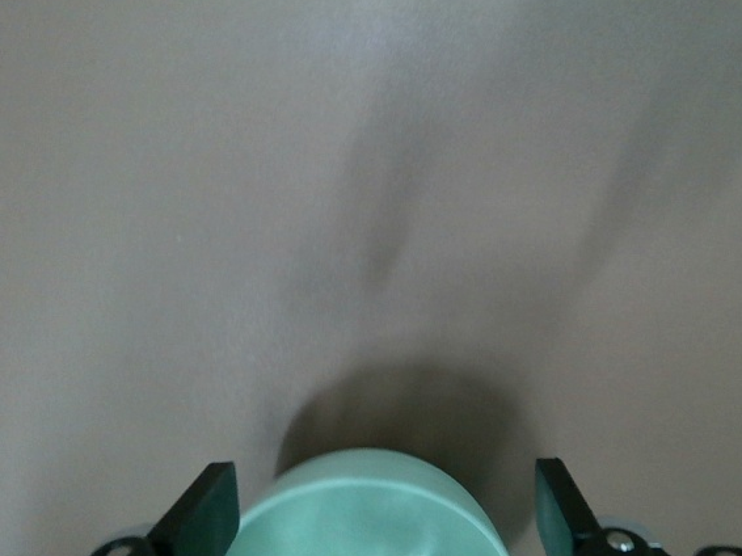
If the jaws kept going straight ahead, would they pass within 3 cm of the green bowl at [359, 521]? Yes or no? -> No.
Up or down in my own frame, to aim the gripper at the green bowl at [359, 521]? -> Shift down.
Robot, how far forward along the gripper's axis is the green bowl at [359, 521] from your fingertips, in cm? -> About 7.4 cm along the axis.
